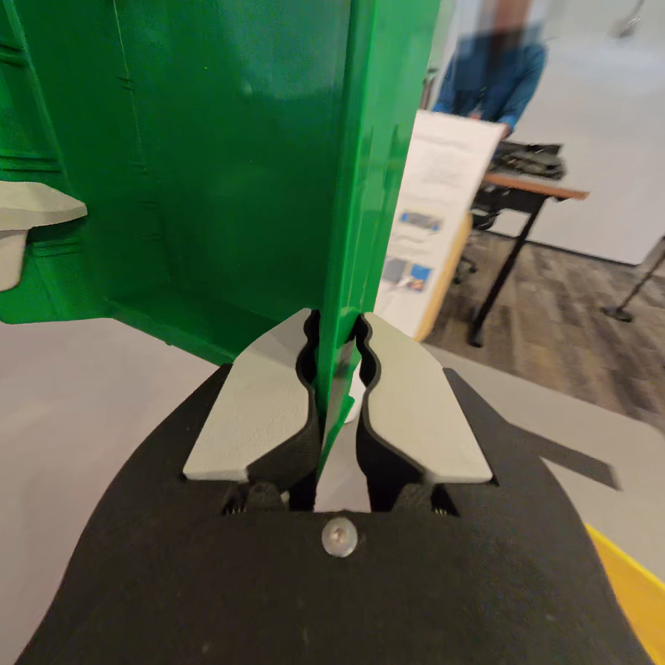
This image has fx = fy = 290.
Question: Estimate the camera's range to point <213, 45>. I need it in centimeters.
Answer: 15.2 centimeters

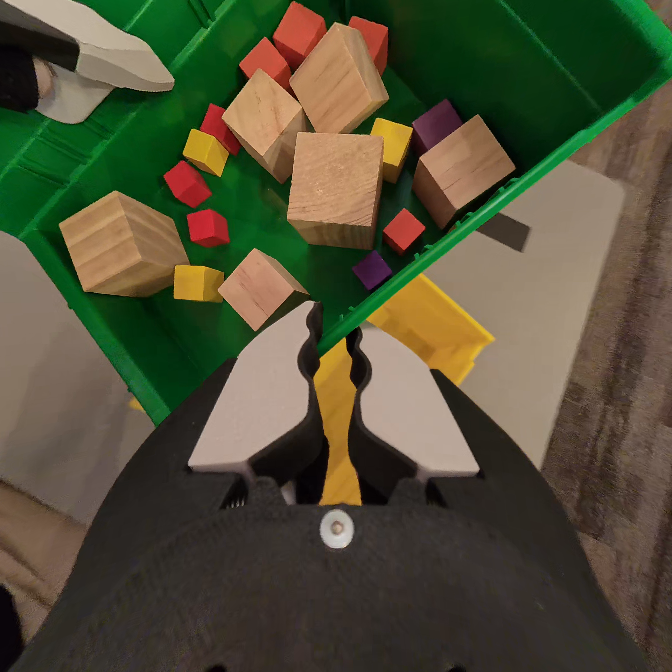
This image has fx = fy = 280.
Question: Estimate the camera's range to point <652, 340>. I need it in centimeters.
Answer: 115.1 centimeters

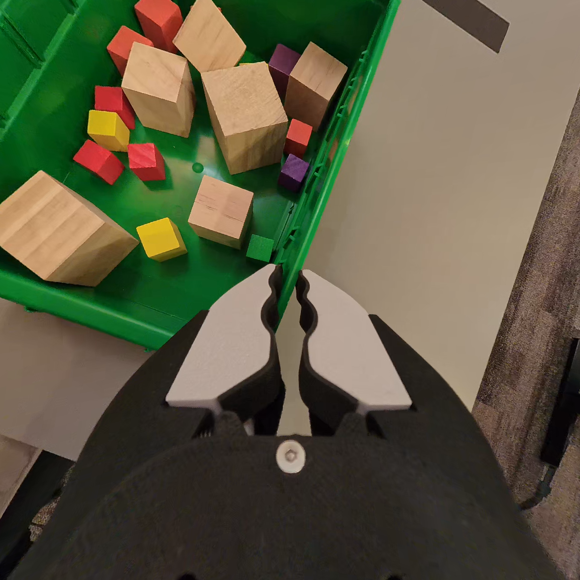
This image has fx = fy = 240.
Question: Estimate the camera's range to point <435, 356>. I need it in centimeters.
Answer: 24.6 centimeters

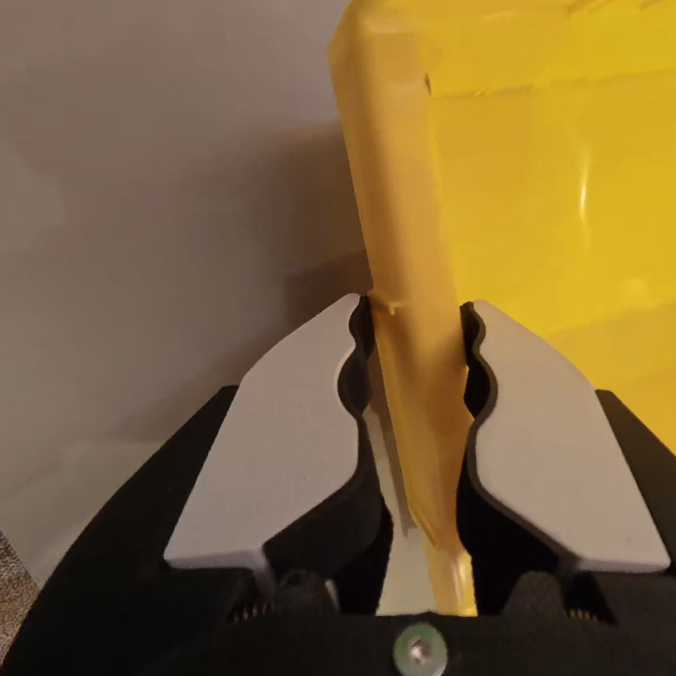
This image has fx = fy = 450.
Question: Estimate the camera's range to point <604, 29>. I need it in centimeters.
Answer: 11.7 centimeters

